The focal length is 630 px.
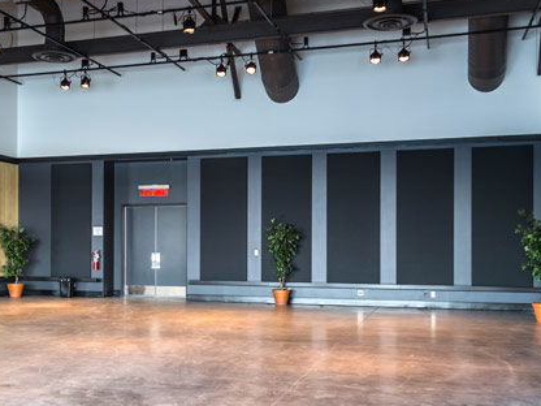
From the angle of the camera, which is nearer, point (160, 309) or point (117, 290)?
point (160, 309)

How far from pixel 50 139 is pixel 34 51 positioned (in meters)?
3.76

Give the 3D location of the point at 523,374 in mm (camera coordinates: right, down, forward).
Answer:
(2612, 1793, 6887)

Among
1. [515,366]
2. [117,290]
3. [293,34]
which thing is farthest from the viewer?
[117,290]

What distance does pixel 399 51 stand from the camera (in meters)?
12.9

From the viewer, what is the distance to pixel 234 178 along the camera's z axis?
1500 cm

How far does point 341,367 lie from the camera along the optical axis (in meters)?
6.97

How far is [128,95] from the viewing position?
15.7 metres

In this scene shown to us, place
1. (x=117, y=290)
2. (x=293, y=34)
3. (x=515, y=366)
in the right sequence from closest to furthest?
(x=515, y=366)
(x=293, y=34)
(x=117, y=290)

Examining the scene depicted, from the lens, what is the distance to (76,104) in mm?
15882

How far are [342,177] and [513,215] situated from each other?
355 cm

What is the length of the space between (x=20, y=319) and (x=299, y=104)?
771 centimetres

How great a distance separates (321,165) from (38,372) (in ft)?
30.7

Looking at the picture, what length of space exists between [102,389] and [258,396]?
1441 mm

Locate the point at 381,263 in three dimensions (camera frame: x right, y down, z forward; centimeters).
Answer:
(240, 134, 1419)

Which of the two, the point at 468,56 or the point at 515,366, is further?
the point at 468,56

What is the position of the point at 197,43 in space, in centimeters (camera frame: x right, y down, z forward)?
(-151, -321, 1286)

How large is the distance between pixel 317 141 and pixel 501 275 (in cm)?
476

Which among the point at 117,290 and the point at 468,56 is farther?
the point at 117,290

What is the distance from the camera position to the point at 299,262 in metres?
14.5

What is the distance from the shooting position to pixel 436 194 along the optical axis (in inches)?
555

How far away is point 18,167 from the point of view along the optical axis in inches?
639

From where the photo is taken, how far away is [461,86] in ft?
46.0
